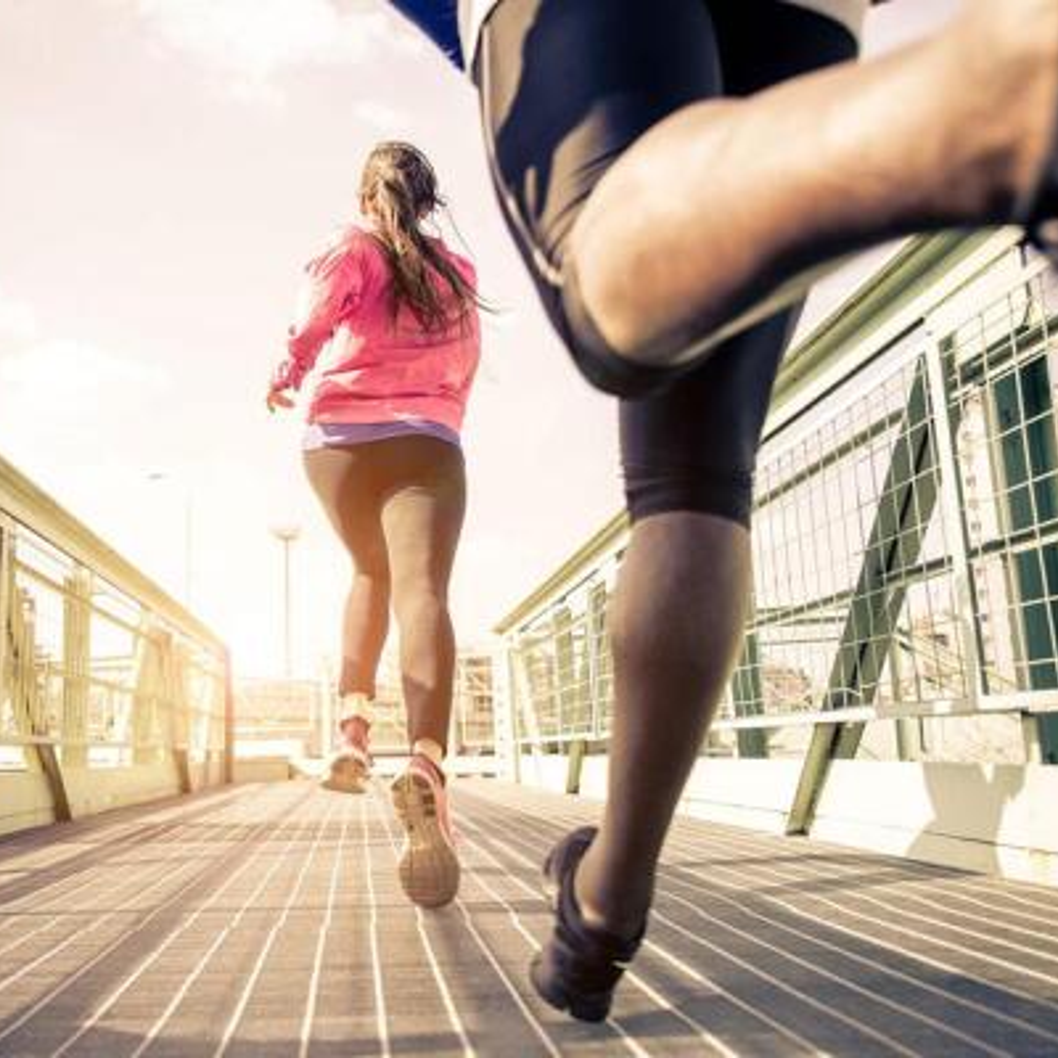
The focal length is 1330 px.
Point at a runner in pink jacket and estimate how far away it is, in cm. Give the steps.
Position in the image: (392, 472)
Edge pixels: (382, 144), (413, 900)
Apparent size = √((413 - 382)² + (900 - 144)²) = 757 px
Physical size ≈ 158.2 cm
Distance from the camera = focal length · physical size / apparent size = 1330 · 158.2 / 757 = 277.9 cm
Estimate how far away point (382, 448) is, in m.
2.73
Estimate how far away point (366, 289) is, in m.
2.78
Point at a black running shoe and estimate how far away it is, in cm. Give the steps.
Position in the image: (577, 942)
Edge pixels: (567, 834), (585, 1019)
Apparent size = √((585 - 567)² + (1019 - 834)²) = 186 px
Physical size ≈ 21.3 cm
Distance from the camera = focal length · physical size / apparent size = 1330 · 21.3 / 186 = 152.3 cm
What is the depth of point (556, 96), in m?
1.19
